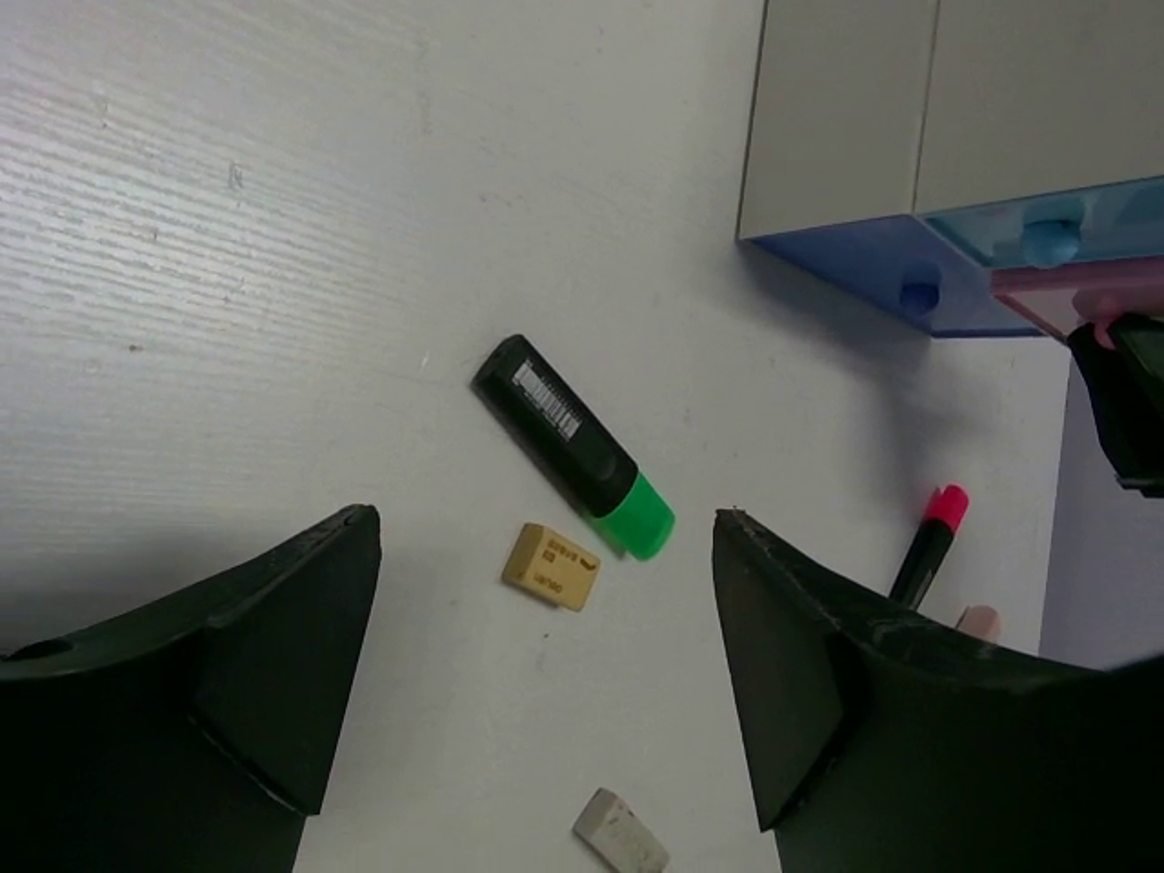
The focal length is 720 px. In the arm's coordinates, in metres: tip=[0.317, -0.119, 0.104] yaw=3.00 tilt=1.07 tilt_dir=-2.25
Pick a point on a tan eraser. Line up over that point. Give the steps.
Tan eraser: at (548, 564)
Spot straight below the gripper: (346, 490)
Offset right in the image ≈ 0.069 m
Offset up in the image ≈ -0.030 m
Image right, in the arm's axes = (cos(yaw), sin(yaw)) = (cos(3.00), sin(3.00)) = (-0.990, 0.141)
Image up, in the arm's axes = (-sin(yaw), cos(yaw)) = (-0.141, -0.990)
Move = offset right · image right + offset up · image up = 0.069 · (-0.990, 0.141) + (-0.030) · (-0.141, -0.990) = (-0.064, 0.039) m
Target = tip + move = (0.317, -0.119) + (-0.064, 0.039) = (0.253, -0.080) m
Length of the move = √((-0.064)² + 0.039²) = 0.075 m
Lined up before the move (within 0.02 m)? 0.075 ≥ 0.02, so no
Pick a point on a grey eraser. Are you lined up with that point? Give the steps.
Grey eraser: at (608, 826)
Spot straight below the gripper: (346, 490)
Offset right in the image ≈ 0.107 m
Offset up in the image ≈ -0.143 m
Image right, in the arm's axes = (cos(yaw), sin(yaw)) = (cos(3.00), sin(3.00)) = (-0.990, 0.141)
Image up, in the arm's axes = (-sin(yaw), cos(yaw)) = (-0.141, -0.990)
Move = offset right · image right + offset up · image up = 0.107 · (-0.990, 0.141) + (-0.143) · (-0.141, -0.990) = (-0.086, 0.157) m
Target = tip + move = (0.317, -0.119) + (-0.086, 0.157) = (0.231, 0.038) m
Length of the move = √((-0.086)² + 0.157²) = 0.179 m
Lined up (within 0.02 m)? 0.179 ≥ 0.02, so no
